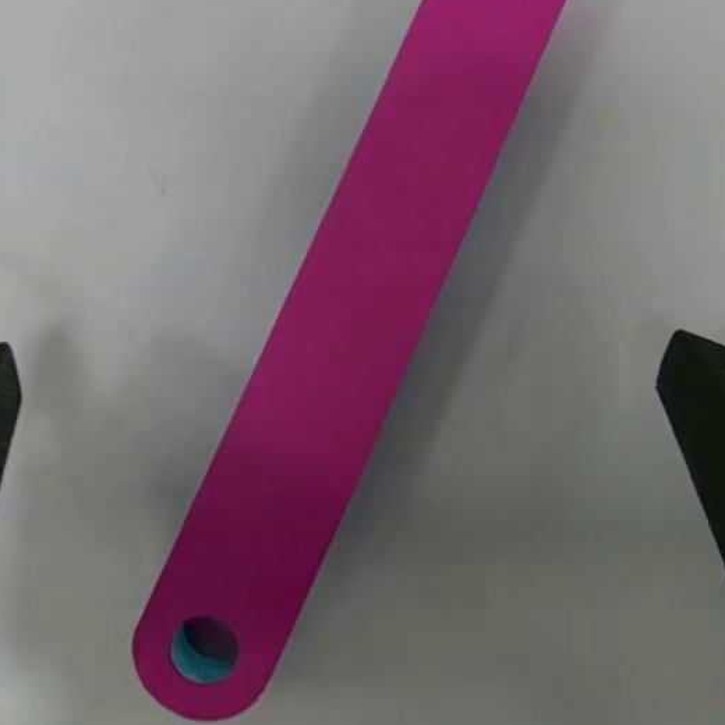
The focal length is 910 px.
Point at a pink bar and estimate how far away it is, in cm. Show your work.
Position in the image: (296, 448)
Endpoints: (297, 276), (422, 332)
Size in the image = sqrt((422 - 297)**2 + (332 - 276)**2) = 137 px
Physical size ~ 2.0 cm
Distance = focal length * physical size / size in the image = 910 * 2.0 / 137 = 13.3 cm
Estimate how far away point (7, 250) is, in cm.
14.9
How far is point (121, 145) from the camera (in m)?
0.150
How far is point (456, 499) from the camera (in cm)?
13.9
